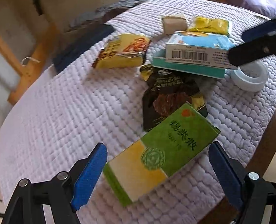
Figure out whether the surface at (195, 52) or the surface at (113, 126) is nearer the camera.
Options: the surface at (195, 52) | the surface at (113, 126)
the surface at (195, 52)
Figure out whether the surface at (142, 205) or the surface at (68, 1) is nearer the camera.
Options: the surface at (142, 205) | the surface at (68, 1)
the surface at (142, 205)
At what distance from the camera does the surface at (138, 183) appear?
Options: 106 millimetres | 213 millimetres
106 millimetres
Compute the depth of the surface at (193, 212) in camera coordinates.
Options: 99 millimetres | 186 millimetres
99 millimetres
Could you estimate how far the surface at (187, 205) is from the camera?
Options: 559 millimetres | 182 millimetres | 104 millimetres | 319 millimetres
104 millimetres
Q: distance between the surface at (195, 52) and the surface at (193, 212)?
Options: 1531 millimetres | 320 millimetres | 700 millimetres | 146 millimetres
146 millimetres
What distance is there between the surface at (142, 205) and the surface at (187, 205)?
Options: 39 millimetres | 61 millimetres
39 millimetres
